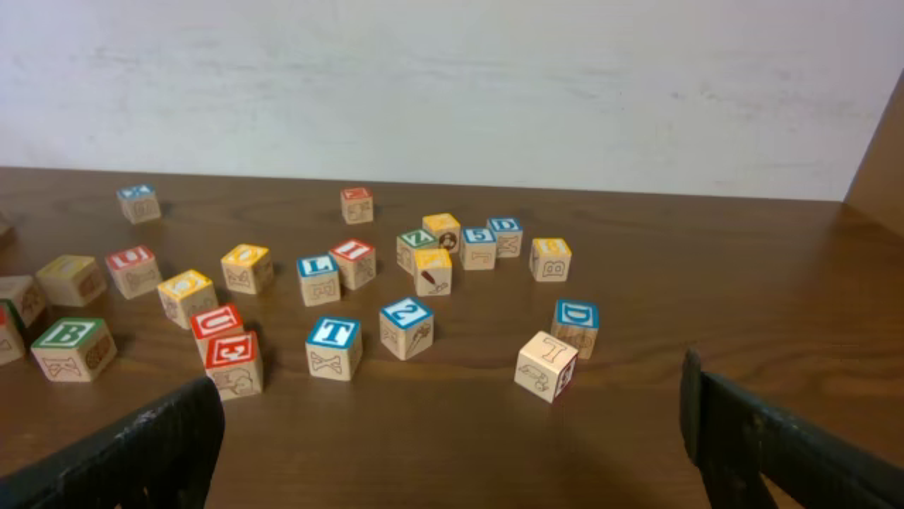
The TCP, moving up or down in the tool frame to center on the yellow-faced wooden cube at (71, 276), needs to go 9.5 cm down.
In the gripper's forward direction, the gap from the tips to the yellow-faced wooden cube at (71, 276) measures 24.4 cm.
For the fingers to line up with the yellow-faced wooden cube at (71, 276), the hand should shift 29.9 cm to the left.
